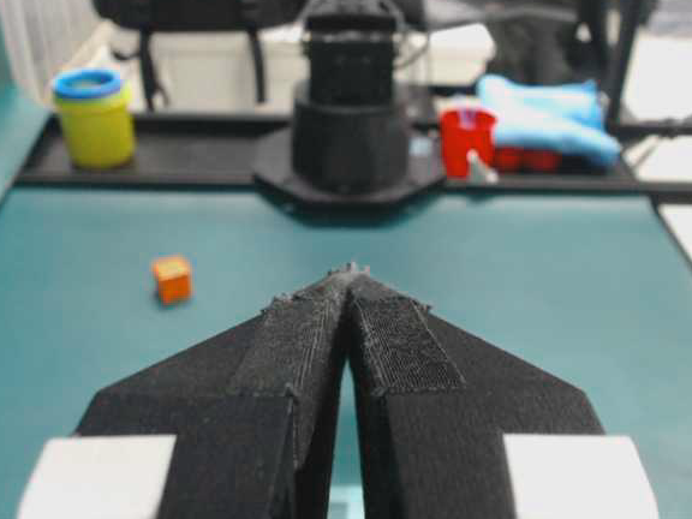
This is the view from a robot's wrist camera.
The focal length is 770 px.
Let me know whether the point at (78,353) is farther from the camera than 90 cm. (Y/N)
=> N
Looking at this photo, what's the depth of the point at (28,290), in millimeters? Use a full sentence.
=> From where the picture was taken, the point at (28,290) is about 665 mm away.
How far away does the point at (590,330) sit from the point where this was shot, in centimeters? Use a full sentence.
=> In this image, the depth of the point at (590,330) is roughly 62.5 cm.
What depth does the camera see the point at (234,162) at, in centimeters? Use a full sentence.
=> Measured from the camera, the point at (234,162) is 87.8 cm away.
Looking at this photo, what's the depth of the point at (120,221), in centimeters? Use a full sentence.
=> The camera is separated from the point at (120,221) by 78.1 cm.
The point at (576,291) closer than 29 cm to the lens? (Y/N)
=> N
